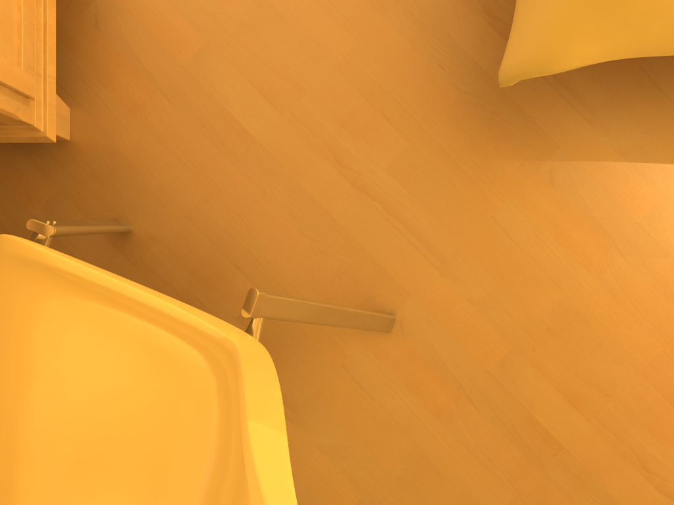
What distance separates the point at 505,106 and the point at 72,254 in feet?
2.78

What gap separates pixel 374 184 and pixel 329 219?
0.35ft

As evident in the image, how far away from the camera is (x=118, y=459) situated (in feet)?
2.18

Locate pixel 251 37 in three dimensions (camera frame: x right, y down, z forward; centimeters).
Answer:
(-16, -40, 108)

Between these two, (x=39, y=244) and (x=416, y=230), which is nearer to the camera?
(x=39, y=244)

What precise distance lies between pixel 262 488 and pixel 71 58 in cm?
98

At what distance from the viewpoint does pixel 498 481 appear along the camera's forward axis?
3.54 ft

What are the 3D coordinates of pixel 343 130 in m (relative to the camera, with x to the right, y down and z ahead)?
(0.01, -0.23, 1.08)

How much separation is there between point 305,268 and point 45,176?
1.68ft

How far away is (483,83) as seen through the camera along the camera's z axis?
108 cm

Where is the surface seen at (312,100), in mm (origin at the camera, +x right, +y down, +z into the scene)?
(-44, -281, 1078)

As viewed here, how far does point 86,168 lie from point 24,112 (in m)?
0.17

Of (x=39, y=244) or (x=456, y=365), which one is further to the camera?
(x=456, y=365)

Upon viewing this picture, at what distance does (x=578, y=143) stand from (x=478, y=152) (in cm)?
19

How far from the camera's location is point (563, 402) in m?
1.08

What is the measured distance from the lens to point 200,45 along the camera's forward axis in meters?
1.08

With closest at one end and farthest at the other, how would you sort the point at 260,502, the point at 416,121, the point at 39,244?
the point at 260,502 → the point at 39,244 → the point at 416,121

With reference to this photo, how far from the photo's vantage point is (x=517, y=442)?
108cm

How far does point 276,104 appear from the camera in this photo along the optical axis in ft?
3.54

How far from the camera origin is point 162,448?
0.67m

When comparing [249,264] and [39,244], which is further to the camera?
[249,264]

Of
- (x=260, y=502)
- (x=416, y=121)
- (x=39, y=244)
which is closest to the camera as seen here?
(x=260, y=502)

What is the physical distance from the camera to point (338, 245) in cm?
108
